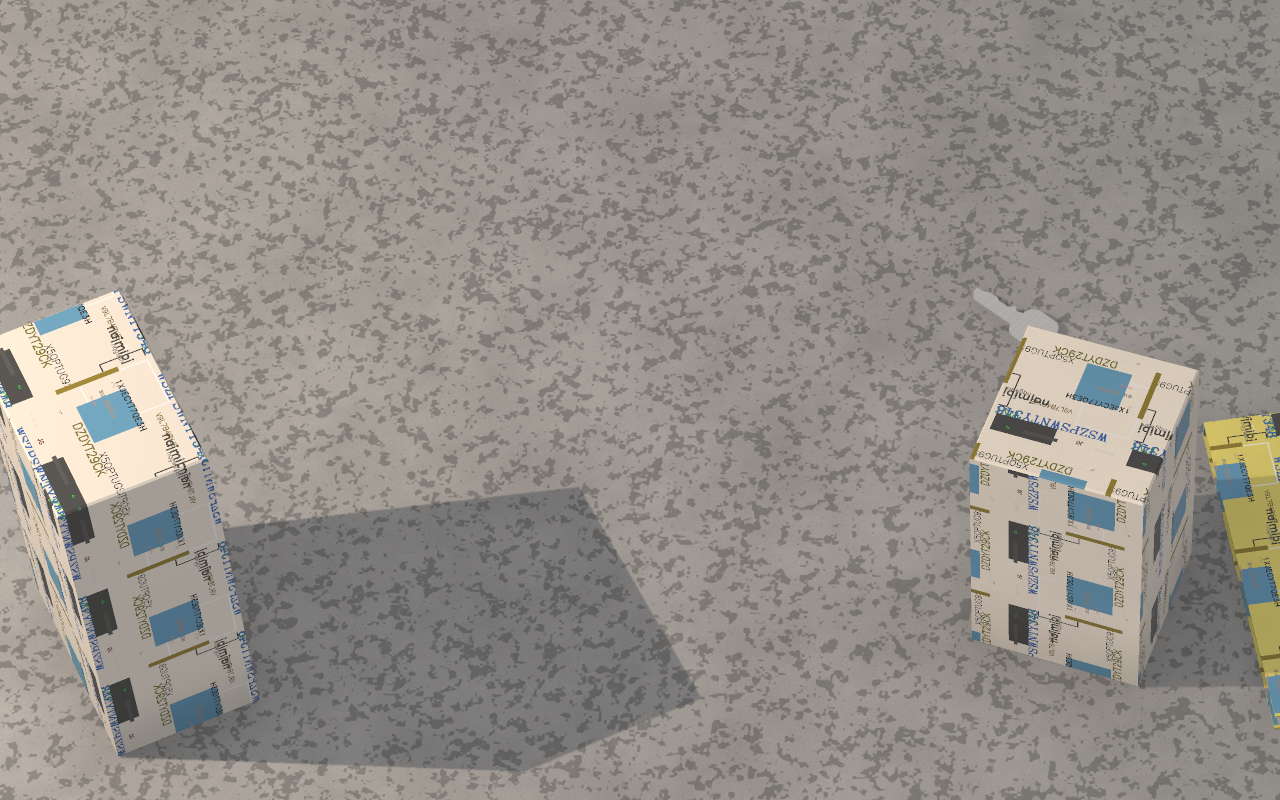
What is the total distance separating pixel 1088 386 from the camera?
192.5cm

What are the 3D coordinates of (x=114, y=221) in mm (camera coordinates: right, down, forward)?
(-234, -79, 2173)

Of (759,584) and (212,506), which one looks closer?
(212,506)

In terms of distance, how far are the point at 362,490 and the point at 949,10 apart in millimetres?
369

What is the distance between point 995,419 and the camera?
1918 mm

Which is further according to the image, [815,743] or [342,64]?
[342,64]

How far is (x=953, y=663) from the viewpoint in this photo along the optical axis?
199.6 cm

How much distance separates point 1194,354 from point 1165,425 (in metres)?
0.18

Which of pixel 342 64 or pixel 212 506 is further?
pixel 342 64

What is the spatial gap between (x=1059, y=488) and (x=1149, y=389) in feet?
0.19

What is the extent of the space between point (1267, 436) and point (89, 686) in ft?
1.64

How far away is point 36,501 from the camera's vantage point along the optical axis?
6.288ft

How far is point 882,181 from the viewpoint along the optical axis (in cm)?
216.0

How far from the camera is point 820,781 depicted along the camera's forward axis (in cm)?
196.4

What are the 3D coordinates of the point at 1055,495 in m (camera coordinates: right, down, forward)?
(0.162, 0.037, 1.905)

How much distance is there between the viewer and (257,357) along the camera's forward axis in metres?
2.12

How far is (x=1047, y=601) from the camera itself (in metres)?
1.96
